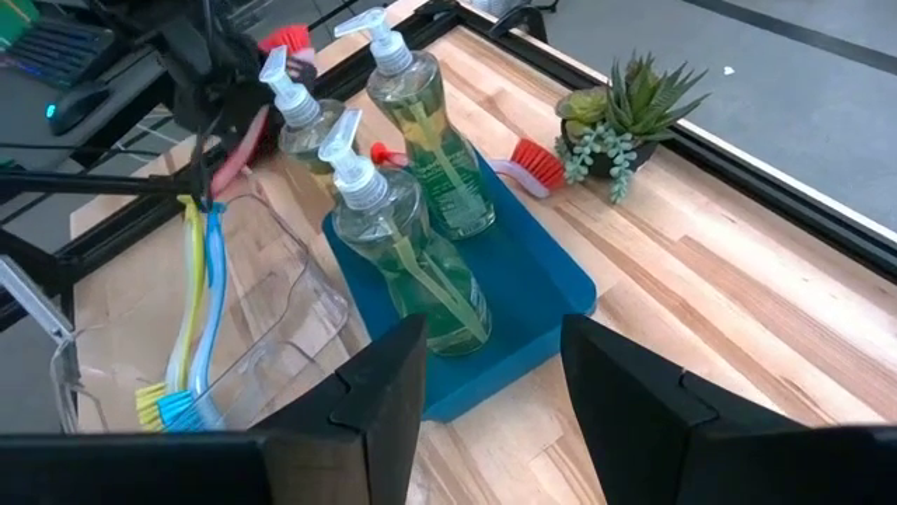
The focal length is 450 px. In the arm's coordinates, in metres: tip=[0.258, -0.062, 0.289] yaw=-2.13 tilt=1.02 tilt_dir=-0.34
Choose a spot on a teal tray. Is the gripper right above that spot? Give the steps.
Teal tray: pixel (537, 286)
Spot straight below the gripper: (603, 495)
Error right in the picture ≈ -0.030 m
Error up in the picture ≈ 0.184 m
Picture right, in the arm's axes = (cos(yaw), sin(yaw)) = (cos(-2.13), sin(-2.13)) = (-0.531, -0.848)
Picture up, in the arm's axes = (-sin(yaw), cos(yaw)) = (0.848, -0.531)
Move = error right × picture right + error up × picture up = -0.030 × (-0.531, -0.848) + 0.184 × (0.848, -0.531) = (0.172, -0.072) m
Target = tip + move = (0.258, -0.062) + (0.172, -0.072) = (0.430, -0.134) m
Distance to move = √(0.172² + (-0.072)²) = 0.186 m
Lined up (within 0.02 m)? 0.186 ≥ 0.02, so no
